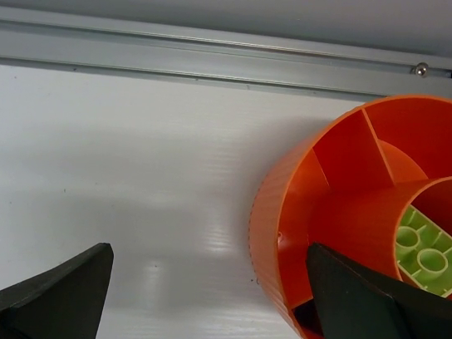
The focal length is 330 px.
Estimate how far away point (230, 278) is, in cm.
24.3
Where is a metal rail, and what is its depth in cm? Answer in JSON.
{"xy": [193, 54], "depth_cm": 26.7}
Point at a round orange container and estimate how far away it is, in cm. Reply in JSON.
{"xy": [275, 224], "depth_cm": 15.3}
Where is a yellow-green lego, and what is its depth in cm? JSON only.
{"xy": [433, 251], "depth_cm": 15.8}
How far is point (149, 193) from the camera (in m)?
0.24
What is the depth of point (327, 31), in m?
0.28
